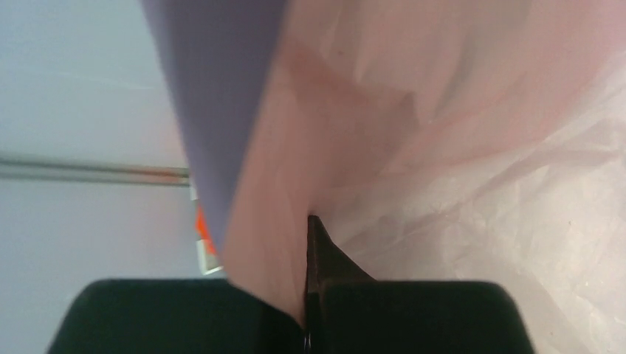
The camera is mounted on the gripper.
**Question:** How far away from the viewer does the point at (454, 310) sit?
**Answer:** 3.2 cm

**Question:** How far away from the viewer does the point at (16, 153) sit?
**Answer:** 44.0 cm

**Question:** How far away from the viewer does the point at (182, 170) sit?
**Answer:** 62.9 cm

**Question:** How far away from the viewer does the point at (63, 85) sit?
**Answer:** 36.0 cm

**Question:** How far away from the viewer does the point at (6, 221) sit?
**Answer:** 42.1 cm

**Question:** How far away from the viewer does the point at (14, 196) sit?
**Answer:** 43.6 cm

